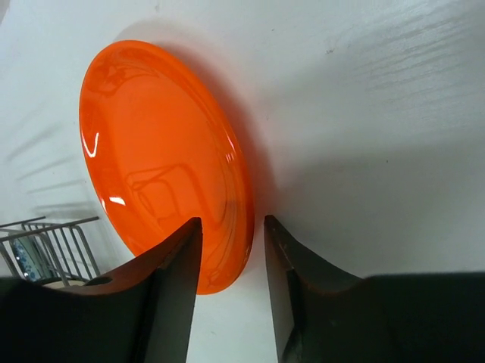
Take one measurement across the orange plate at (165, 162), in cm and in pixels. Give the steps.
Physical size: about 14.4 cm
Opposite edges: (113, 43), (219, 290)
Size in pixels = sqrt((219 - 113)^2 + (290 - 43)^2) = 269 px
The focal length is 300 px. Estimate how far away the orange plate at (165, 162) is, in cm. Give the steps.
Distance from the camera = focal length * physical size / size in pixels = 300 * 14.4 / 269 = 16.1 cm
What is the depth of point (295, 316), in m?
0.06
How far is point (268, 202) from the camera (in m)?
0.15
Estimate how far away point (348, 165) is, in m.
0.12
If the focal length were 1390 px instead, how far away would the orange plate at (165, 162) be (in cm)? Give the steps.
Distance from the camera = focal length * physical size / size in pixels = 1390 * 14.4 / 269 = 74.4 cm
